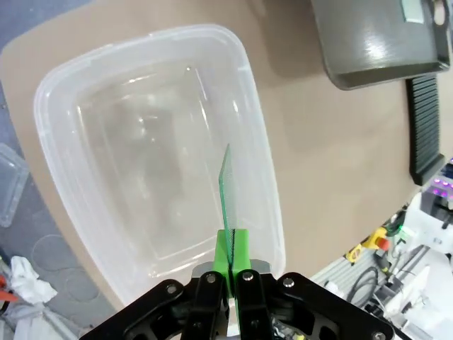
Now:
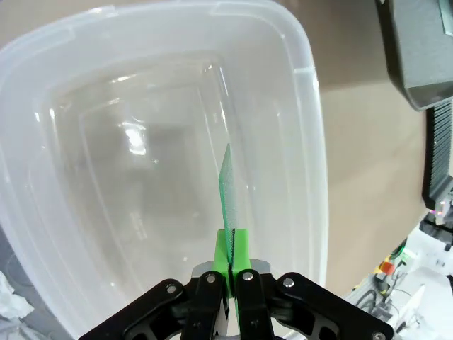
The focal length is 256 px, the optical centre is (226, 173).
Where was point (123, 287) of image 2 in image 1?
[131, 236]
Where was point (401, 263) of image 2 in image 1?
[400, 240]
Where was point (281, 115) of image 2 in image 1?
[236, 101]
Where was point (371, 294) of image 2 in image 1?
[372, 271]
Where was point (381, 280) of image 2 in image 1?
[380, 257]
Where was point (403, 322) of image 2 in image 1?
[409, 302]
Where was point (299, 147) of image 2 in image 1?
[248, 122]
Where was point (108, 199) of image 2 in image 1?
[120, 167]
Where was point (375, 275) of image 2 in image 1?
[375, 252]
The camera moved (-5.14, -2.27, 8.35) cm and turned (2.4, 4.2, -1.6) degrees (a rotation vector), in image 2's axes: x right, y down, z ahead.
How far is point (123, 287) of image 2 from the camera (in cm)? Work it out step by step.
Match in image 1: (131, 236)
Lens distortion: too large to triangulate
Depth by eye ~ 24.0 cm
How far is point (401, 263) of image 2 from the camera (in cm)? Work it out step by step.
Match in image 1: (400, 240)
Lens distortion: too large to triangulate
Depth by eye ~ 79.4 cm
